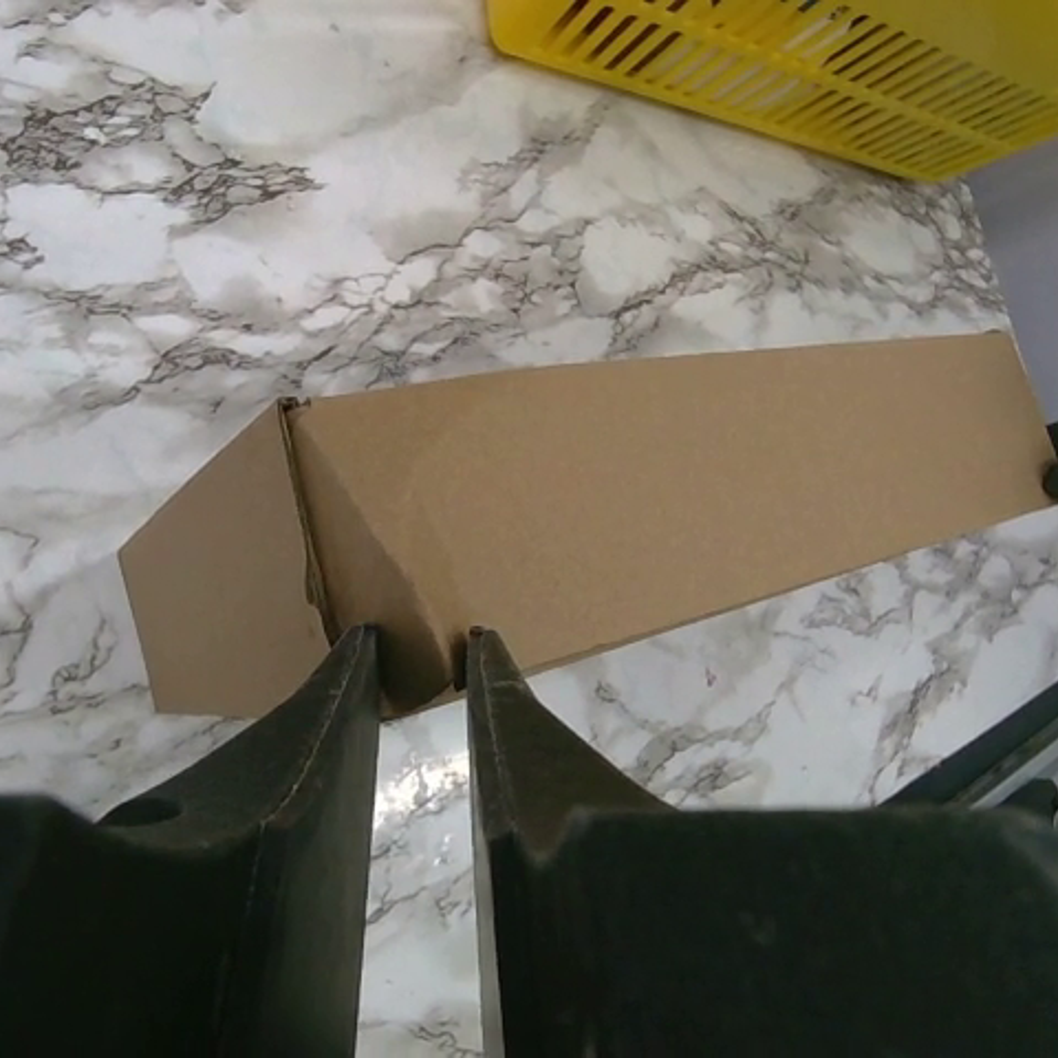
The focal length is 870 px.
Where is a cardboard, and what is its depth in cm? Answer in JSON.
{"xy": [583, 508], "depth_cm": 17.8}
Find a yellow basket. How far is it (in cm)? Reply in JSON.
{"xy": [926, 89], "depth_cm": 48.3}
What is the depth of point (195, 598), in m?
0.24
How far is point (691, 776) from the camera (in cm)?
42.6
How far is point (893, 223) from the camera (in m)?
0.60
